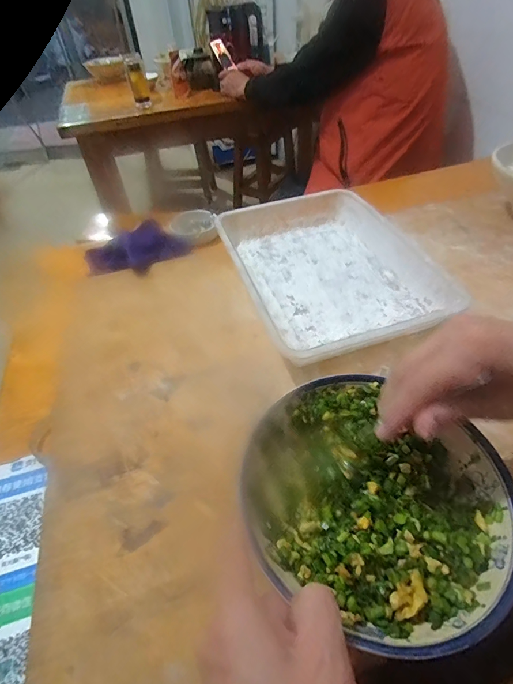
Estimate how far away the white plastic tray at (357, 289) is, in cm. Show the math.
Edge pixels: (270, 335), (455, 281)
Real size ≈ 26.8 cm
Size in pixels = √((455 − 270)² + (335 − 281)²) = 193 px
Focal length ≈ 370 px
Depth = focal length × real size ÷ size in pixels = 370 × 26.8 ÷ 193 = 51.4 cm
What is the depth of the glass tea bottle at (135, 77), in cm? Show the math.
Edge pixels: (130, 54), (145, 107)
Real size ≈ 18.5 cm
Size in pixels = √((145 − 130)² + (107 − 54)²) = 55 px
Depth = focal length × real size ÷ size in pixels = 370 × 18.5 ÷ 55 = 124.5 cm
